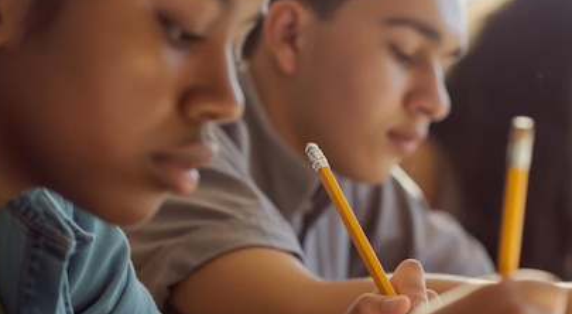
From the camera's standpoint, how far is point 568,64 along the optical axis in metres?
1.05

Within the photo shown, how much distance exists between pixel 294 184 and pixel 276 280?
4.0 inches

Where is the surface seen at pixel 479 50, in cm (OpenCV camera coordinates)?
(18, -10, 105)

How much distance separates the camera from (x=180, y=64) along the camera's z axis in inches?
14.8

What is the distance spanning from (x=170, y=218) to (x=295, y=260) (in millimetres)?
73

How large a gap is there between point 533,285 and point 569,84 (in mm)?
723

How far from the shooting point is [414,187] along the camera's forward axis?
2.94ft

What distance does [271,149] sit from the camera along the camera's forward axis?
27.6 inches

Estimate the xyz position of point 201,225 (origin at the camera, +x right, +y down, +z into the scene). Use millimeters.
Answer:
(-46, 38, 634)

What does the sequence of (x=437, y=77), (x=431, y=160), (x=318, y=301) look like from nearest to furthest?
(x=318, y=301)
(x=437, y=77)
(x=431, y=160)

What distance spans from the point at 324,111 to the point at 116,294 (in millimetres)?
215

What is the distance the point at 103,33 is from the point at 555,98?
2.38 ft

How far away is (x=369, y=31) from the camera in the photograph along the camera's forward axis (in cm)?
68

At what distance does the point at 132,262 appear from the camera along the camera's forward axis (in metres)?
0.55

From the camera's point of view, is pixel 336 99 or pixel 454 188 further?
pixel 454 188

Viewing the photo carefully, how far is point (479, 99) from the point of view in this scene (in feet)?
3.36

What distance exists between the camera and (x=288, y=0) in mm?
652

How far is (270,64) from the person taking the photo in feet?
2.26

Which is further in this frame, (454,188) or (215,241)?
(454,188)

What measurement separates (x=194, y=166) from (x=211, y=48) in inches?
1.6

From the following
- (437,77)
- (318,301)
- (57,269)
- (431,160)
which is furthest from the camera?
(431,160)

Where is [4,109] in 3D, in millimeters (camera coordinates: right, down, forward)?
(-89, -15, 370)
